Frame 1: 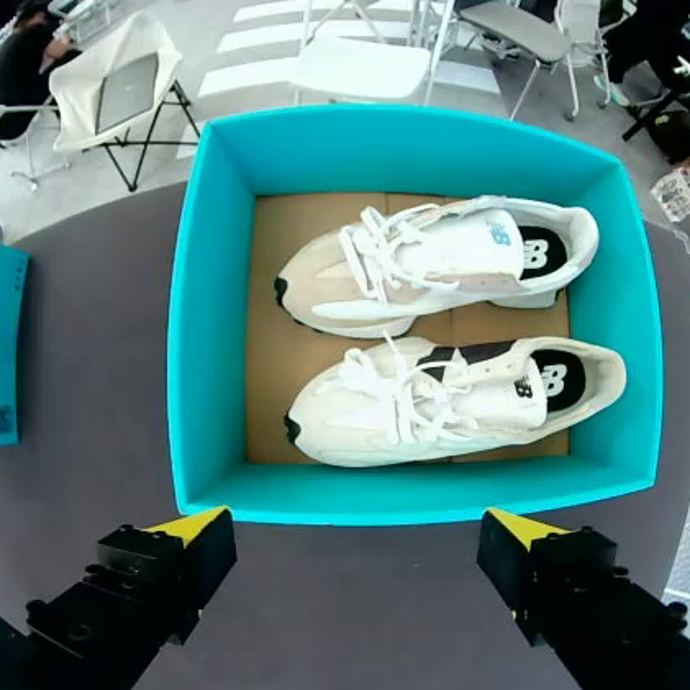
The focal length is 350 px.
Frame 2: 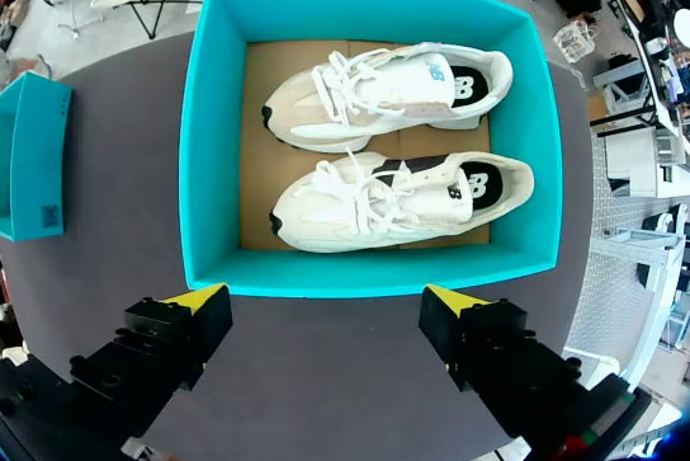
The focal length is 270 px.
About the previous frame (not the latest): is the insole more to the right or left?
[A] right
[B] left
[A] right
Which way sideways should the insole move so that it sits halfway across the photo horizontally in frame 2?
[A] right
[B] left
[B] left
